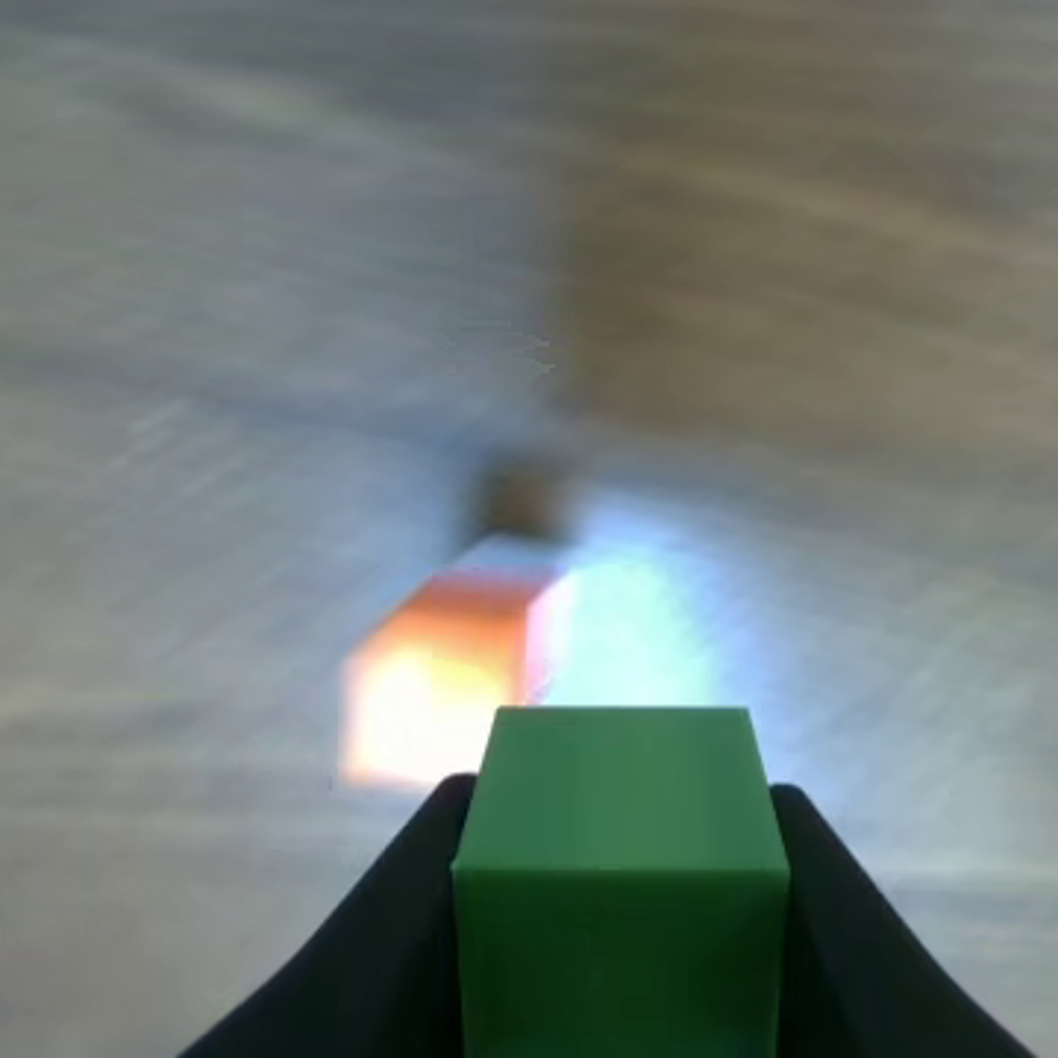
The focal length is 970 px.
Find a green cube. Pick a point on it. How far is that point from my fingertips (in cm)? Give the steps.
Where the fingertips would meet: at (619, 835), depth ≈ 9.9 cm
Green cube: at (624, 868), depth ≈ 7.6 cm
Ahead = object depth - fingertip depth = 7.6 - 9.9 = -2.3 cm
Right of the fingertips ≈ 0.0 cm
Down from the fingertips ≈ -0.4 cm
Distance = sqrt(ahead^2 + right^2 + down^2) = sqrt((-2.3)^2 + 0.0^2 + (-0.4)^2) = 2.3 cm
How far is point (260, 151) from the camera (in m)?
0.23
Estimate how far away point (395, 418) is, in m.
0.24
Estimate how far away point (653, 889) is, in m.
0.08
